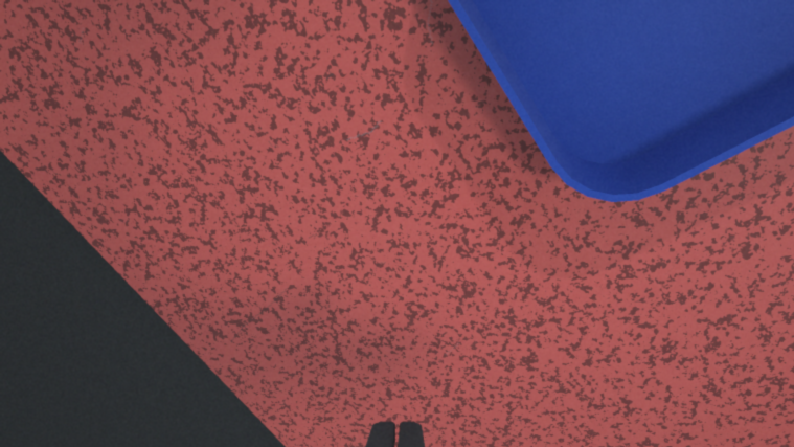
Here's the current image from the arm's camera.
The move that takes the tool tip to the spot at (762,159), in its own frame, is 12.6 cm right, 4.7 cm up and 8.0 cm forward.
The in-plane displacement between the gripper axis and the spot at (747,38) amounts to 11.0 cm right and 8.7 cm up.
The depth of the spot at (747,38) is 16.8 cm.
